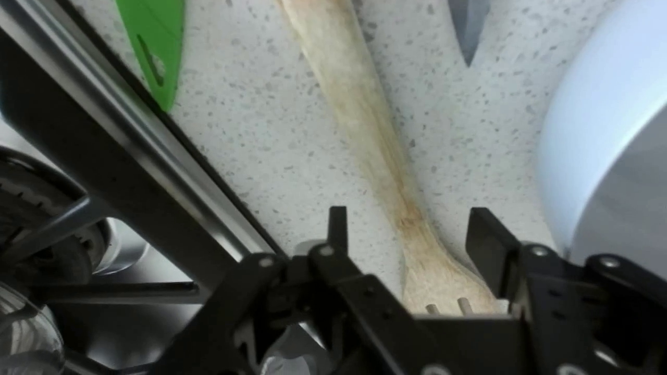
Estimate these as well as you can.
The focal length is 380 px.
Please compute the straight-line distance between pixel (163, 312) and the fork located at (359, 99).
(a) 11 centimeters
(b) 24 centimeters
(b)
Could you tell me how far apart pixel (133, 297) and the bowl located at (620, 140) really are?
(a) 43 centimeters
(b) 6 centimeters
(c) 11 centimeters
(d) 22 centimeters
(d)
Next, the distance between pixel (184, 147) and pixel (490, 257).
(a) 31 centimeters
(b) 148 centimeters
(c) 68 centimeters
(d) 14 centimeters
(d)
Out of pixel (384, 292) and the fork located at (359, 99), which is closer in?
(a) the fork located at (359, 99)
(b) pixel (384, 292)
(b)
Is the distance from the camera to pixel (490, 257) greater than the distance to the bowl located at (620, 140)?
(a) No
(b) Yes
(b)
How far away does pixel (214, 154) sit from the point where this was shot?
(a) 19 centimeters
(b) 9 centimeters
(a)
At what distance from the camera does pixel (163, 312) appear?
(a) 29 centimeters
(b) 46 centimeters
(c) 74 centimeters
(a)
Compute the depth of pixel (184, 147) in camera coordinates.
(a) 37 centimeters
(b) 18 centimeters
(b)
